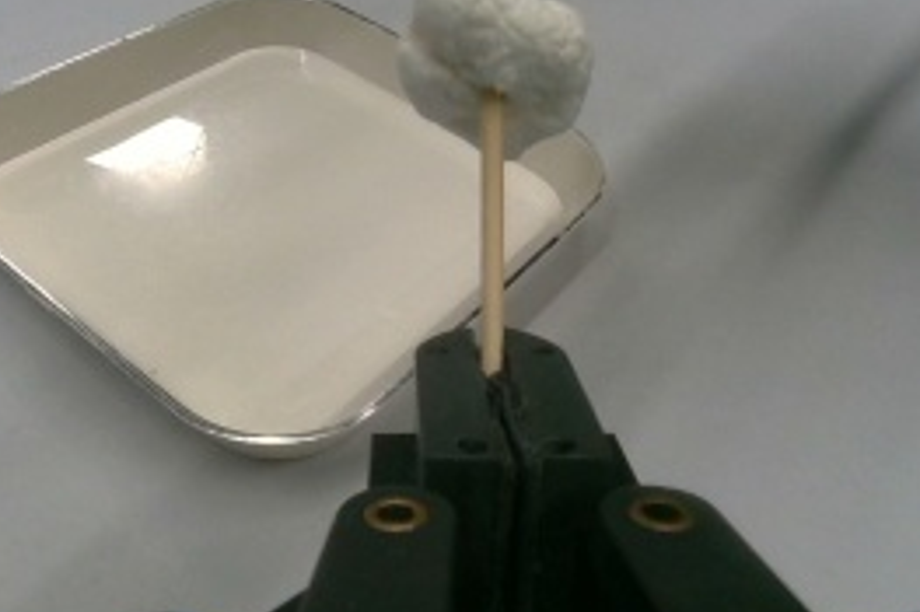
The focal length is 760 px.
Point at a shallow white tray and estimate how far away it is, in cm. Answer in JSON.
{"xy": [208, 183], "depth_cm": 22.5}
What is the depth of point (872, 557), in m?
0.172
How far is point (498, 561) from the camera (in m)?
0.082
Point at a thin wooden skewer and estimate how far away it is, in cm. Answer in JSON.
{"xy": [491, 120], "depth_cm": 12.4}
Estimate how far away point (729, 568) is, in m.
0.063
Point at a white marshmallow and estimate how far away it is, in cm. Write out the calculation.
Pixel: (494, 40)
Endpoints: (410, 27), (580, 89)
Apparent size = sqrt((580 - 410)^2 + (89 - 27)^2) = 181 px
True size ≈ 2.9 cm
Distance from the camera = focal length * true size / apparent size = 760 * 2.9 / 181 = 12.2 cm
